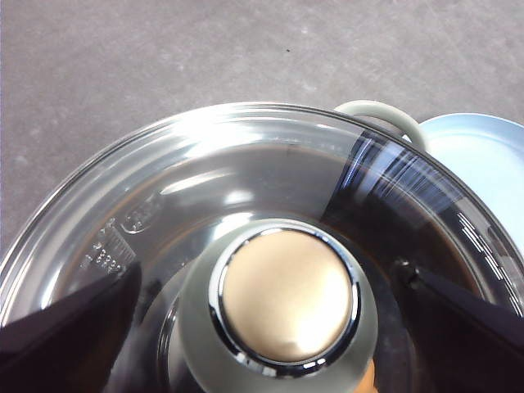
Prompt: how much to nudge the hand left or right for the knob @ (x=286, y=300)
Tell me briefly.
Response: Probably 0.6 centimeters to the right.

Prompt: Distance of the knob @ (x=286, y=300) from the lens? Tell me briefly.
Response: Close to 11.2 centimeters.

